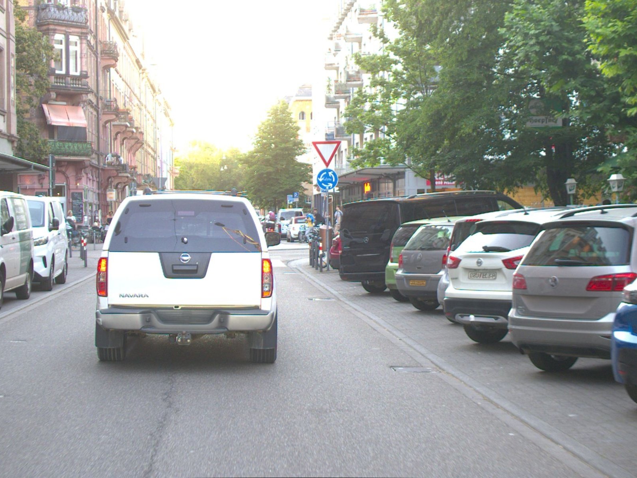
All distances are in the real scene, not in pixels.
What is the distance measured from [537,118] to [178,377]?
2292 cm

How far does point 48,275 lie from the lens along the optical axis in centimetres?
2527

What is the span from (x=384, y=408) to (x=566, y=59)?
21547 mm

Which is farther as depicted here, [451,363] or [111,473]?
[451,363]

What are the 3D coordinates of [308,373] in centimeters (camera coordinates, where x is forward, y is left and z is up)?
(1370, 10, -134)

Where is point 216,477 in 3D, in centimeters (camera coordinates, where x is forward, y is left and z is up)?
(808, 61, -140)

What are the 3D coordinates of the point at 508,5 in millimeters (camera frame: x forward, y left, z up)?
(38572, -5366, 6537)

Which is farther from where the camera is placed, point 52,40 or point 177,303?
point 52,40

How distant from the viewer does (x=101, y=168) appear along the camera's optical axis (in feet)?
245

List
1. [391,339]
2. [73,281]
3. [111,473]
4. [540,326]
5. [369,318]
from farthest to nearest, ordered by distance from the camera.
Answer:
1. [73,281]
2. [369,318]
3. [391,339]
4. [540,326]
5. [111,473]

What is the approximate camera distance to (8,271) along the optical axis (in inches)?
842

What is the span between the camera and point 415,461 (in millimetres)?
8838

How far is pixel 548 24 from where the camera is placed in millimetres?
31441

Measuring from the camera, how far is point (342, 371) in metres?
14.0

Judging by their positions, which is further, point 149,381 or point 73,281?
point 73,281

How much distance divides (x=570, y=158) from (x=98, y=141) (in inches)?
1553

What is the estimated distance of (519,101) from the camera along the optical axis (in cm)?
3480

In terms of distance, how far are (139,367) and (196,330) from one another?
3.81 ft

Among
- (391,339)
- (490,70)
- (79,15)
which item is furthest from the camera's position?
(79,15)

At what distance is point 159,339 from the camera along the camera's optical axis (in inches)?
548

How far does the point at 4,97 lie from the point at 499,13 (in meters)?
16.7

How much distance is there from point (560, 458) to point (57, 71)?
191 ft

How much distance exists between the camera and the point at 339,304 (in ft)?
81.1
